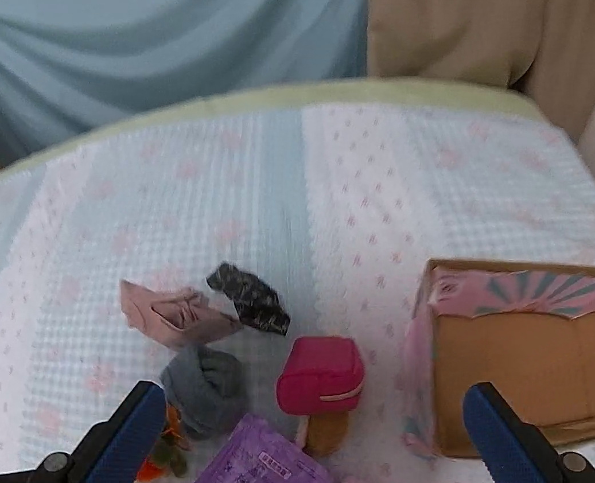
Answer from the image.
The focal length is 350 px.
**Question:** Seen from the camera, which is farther off, the surface at (377, 320) or the surface at (203, 197)?
A) the surface at (203, 197)
B) the surface at (377, 320)
**Answer:** A

**Question:** Say the depth of the surface at (143, 299).
A) 0.17 meters
B) 0.36 meters
C) 0.08 meters
D) 0.78 meters
**Answer:** B

**Question:** Check whether the distance from the camera to the cardboard box located at (541, 353) exceeds 0.2 meters.
A) Yes
B) No
**Answer:** A

**Question:** How much distance separates the camera from the surface at (269, 163)?
A) 0.19 meters
B) 0.38 meters
C) 0.27 meters
D) 0.54 meters
**Answer:** D

**Question:** Does the surface at (105, 326) lie farther from the camera than the surface at (321, 350)?
A) Yes
B) No
**Answer:** A

**Question:** I need to know if the surface at (13, 257) is closer than 0.3 meters to the camera.
A) No
B) Yes
**Answer:** A

**Question:** I need the actual distance from the surface at (203, 197) to the cardboard box located at (541, 353), not the on-screen one.
A) 0.29 meters
B) 0.50 meters
**Answer:** B

**Question:** How far do you reckon the surface at (143, 299) is from the surface at (321, 350)?
A) 0.20 meters
B) 0.14 meters
**Answer:** A

